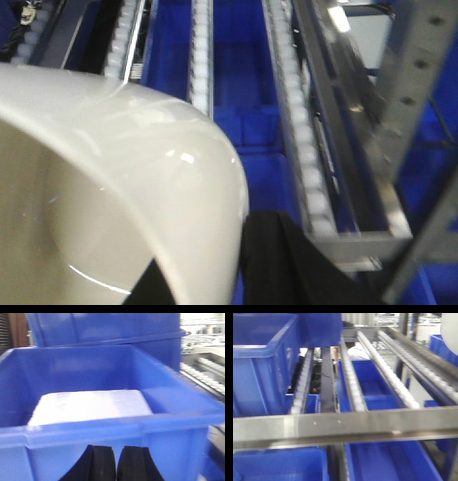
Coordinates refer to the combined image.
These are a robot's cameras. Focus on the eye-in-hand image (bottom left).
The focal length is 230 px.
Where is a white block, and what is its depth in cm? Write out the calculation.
Position in the image: (93, 405)
Edge pixels: (34, 410), (145, 399)
Apparent span = sqrt((145 - 34)**2 + (410 - 399)**2) = 112 px
Real span ~ 24.5 cm
Depth = focal length * real span / apparent span = 230 * 24.5 / 112 = 50.3 cm
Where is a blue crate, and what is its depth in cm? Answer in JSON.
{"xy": [107, 431], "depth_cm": 23.4}
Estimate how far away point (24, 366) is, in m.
0.648
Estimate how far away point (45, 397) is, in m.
0.564
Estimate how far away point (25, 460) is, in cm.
25.4
